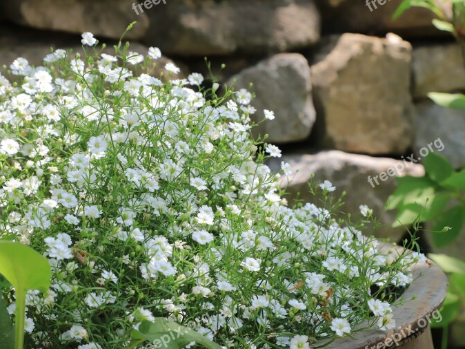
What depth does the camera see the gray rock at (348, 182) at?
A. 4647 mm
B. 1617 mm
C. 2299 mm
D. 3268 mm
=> B. 1617 mm
